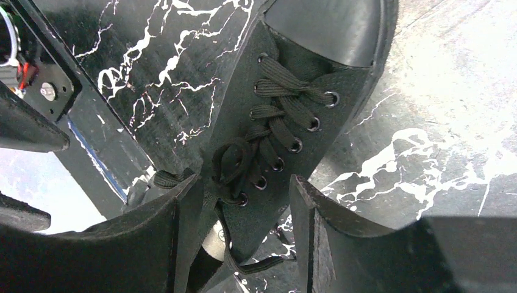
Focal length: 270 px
Advance the TCP 3.2cm along its approach direction: would it remain short of the shoe located at (x=314, y=50)? Yes or no? yes
Looking at the gripper, is the shoe located at (x=314, y=50) off to its left or its right? right
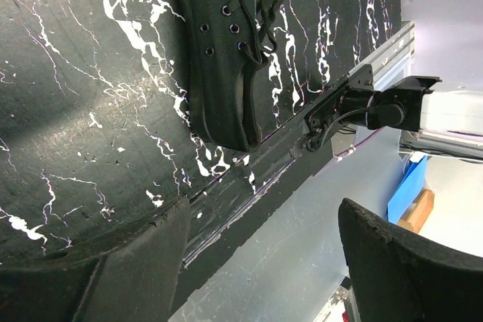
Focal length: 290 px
Advance the TCP 37cm along its approach direction: would it remain short of the shoe located at (x=228, y=50)? Yes or no? no
Looking at the gripper, is the shoe located at (x=228, y=50) off to its left or its right? left
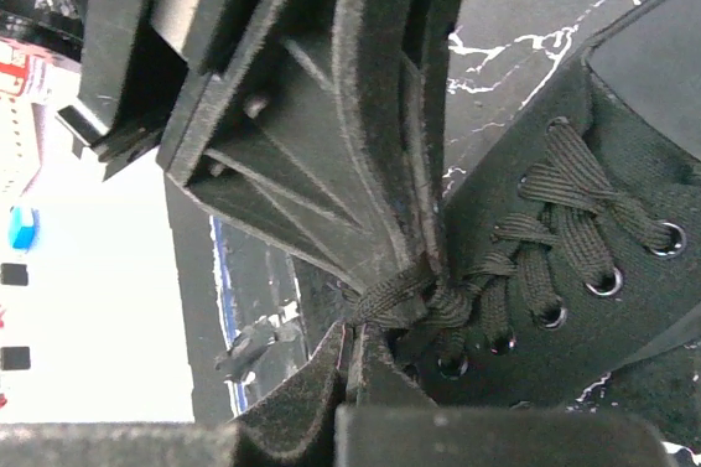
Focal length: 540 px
Looking at the gripper, is the shoe located at (x=668, y=181) off to its left or its right? right
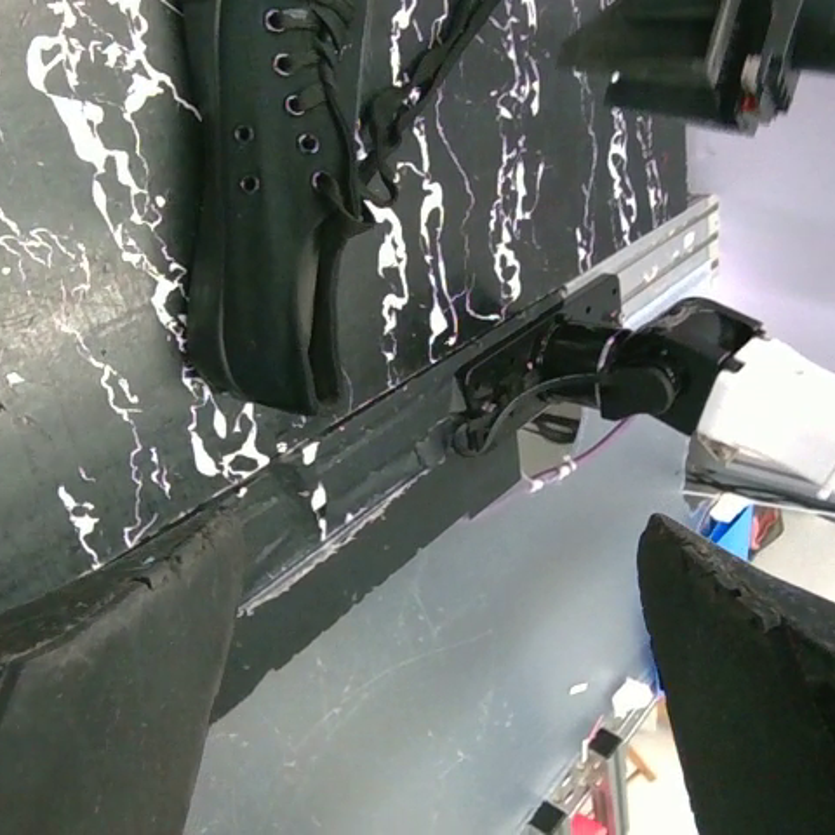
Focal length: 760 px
Looking at the gripper, is the shoe located at (x=291, y=183) off to its left or its right? left
